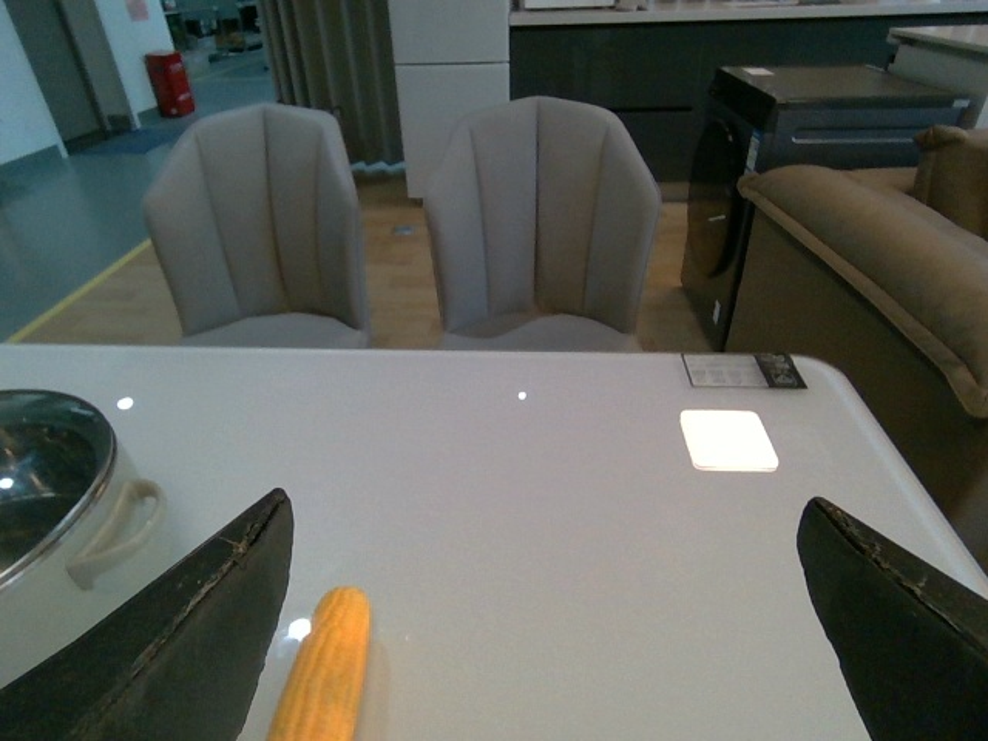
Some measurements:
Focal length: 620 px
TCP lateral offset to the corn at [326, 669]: 11.2 cm to the left.
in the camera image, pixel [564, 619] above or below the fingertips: Below.
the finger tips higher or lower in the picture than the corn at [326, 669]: Higher.
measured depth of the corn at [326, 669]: 37.6 cm.
